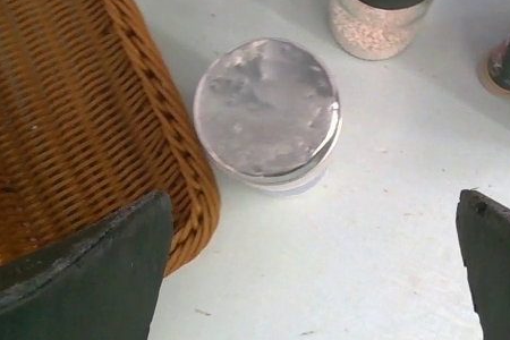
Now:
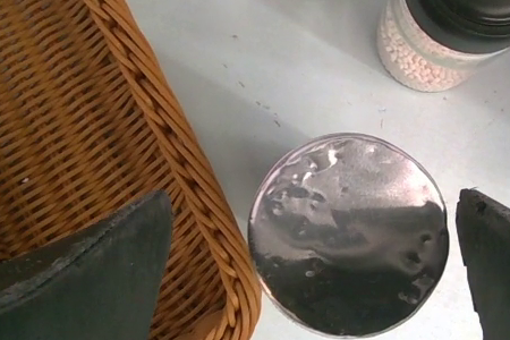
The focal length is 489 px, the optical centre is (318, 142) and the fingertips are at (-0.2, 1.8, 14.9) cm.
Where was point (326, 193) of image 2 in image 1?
[250, 76]
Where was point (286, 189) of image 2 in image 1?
[222, 72]
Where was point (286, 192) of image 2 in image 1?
[222, 74]
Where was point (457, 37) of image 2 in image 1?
out of view
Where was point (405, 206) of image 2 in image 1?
[305, 86]
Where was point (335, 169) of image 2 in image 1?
[258, 60]
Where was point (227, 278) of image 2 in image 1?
[193, 190]
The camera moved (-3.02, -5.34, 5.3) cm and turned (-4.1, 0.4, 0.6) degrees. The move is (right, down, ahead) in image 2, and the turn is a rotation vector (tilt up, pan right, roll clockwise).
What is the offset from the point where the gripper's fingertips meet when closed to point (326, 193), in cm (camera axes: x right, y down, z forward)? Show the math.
Same point in image 1: (250, 76)
Lens distortion: small
With the camera's turn undone = (250, 76) rotated by (4.1, -0.4, -0.6) degrees = (245, 41)
Parallax in y = 41 - 193 = -152 px
Pixels from centre = 41 - 142 = -101 px
Depth = (focal length * move down - pixels from centre * move ahead) / parallax = (489 * (-5.34) - (-101) * 5.3) / (-152) = (-2611.26 - (-535.3)) / (-152) = -2075.96 / (-152) = 13.7 cm
Right of the camera = (x - centre x) * depth / focal length = (326 - 318) * 13.7 / 489 = 0.2 cm
Down from the camera = (y - centre y) * depth / focal length = (193 - 142) * 13.7 / 489 = 1.4 cm
Offset = (right, down, depth) - fingertips = (0.2, 1.4, 13.7) - (-0.2, 1.8, 14.9) = (0.4, -0.4, -1.2) cm
Would the fingertips close on that exact spot? maybe
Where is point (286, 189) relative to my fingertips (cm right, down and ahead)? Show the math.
Same point in image 1: (222, 72)
Lens distortion: small
With the camera's turn undone = (222, 72) rotated by (4.1, -0.4, -0.6) degrees = (216, 37)
Parallax in y = 37 - 189 = -152 px
Pixels from centre = 37 - 142 = -105 px
Depth = (focal length * move down - pixels from centre * move ahead) / parallax = (489 * (-5.34) - (-105) * 5.3) / (-152) = (-2611.26 - (-556.5)) / (-152) = -2054.76 / (-152) = 13.5 cm
Right of the camera = (x - centre x) * depth / focal length = (286 - 318) * 13.5 / 489 = -0.9 cm
Down from the camera = (y - centre y) * depth / focal length = (189 - 142) * 13.5 / 489 = 1.3 cm
Offset = (right, down, depth) - fingertips = (-0.9, 1.3, 13.5) - (-0.2, 1.8, 14.9) = (-0.7, -0.5, -1.4) cm
Would the fingertips close on that exact spot? maybe
